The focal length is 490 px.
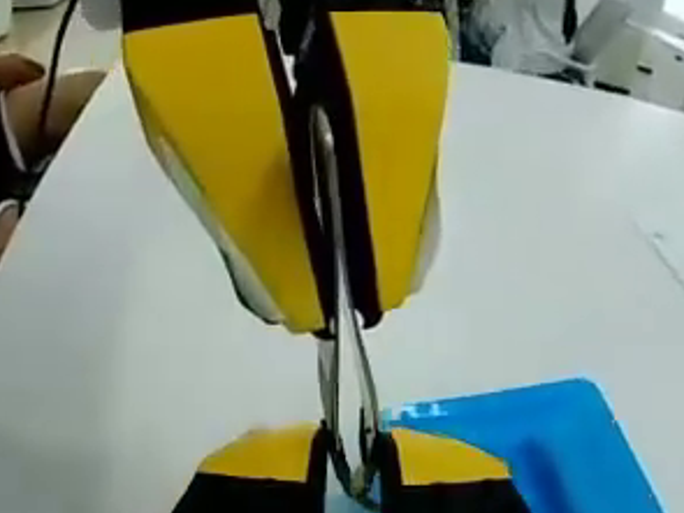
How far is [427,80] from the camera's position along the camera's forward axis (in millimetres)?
74

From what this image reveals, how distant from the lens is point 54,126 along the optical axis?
79.2 cm

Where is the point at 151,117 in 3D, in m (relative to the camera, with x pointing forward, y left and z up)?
(0.067, 0.029, 0.020)

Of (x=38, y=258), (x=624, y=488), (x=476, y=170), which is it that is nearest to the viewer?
(x=624, y=488)

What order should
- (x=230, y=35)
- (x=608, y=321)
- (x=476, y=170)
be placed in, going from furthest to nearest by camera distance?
(x=476, y=170) → (x=608, y=321) → (x=230, y=35)

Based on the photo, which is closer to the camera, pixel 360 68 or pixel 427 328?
pixel 360 68

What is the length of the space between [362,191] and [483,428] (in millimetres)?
185

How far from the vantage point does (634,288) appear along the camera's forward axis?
0.373 meters

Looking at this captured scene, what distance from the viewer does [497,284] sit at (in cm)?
35.3

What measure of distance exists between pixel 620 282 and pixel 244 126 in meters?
0.405

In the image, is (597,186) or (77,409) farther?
(597,186)

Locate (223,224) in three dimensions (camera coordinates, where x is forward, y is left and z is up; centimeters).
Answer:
(6.8, 1.7, 0.4)

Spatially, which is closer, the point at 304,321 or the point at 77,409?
the point at 304,321

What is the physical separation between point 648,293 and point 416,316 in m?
0.227

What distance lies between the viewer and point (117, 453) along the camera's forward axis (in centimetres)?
20.6

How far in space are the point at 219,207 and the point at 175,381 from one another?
205 mm

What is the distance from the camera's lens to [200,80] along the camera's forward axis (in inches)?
2.64

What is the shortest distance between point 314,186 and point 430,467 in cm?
5.9

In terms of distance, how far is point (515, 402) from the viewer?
0.211 m

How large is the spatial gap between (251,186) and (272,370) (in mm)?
210

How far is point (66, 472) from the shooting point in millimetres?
190

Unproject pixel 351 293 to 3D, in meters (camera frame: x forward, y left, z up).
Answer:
(0.076, -0.001, -0.006)

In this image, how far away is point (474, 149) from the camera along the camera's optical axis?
1.719 feet
